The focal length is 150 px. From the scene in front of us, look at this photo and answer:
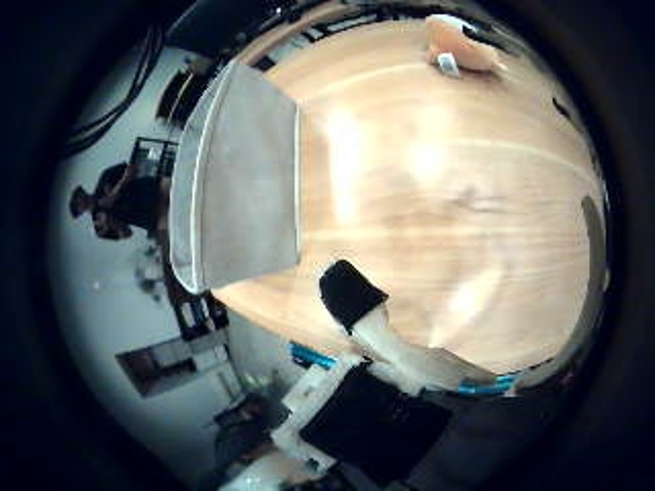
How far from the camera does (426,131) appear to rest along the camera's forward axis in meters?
0.143

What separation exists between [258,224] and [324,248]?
0.323ft

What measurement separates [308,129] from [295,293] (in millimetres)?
289

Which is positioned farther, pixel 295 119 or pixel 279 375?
pixel 279 375

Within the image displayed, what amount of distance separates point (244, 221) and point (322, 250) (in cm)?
11.6

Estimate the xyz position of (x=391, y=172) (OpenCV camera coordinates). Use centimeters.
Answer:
(8.4, -8.5, 17.2)

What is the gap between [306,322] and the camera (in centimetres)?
25.6

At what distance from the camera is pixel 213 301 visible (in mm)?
2015

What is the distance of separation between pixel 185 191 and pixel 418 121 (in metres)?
0.442

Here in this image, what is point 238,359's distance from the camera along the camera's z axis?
2.172 meters

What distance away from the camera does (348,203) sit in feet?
0.670

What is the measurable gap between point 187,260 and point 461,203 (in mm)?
476

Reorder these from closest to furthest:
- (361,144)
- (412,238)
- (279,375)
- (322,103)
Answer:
1. (412,238)
2. (361,144)
3. (322,103)
4. (279,375)

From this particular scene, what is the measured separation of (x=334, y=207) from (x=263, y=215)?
3.84 inches

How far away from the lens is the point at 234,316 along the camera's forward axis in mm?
1983

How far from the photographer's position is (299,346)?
1.160 ft

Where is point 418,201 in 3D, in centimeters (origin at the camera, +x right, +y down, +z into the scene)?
(10.9, -4.6, 15.9)

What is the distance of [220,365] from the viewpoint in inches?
81.63

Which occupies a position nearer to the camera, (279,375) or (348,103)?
(348,103)

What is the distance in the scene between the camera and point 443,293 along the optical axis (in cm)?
14.8

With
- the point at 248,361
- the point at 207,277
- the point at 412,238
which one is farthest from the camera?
the point at 248,361

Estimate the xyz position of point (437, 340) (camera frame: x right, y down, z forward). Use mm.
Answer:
(146, 129, 148)

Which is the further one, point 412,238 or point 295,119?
point 295,119
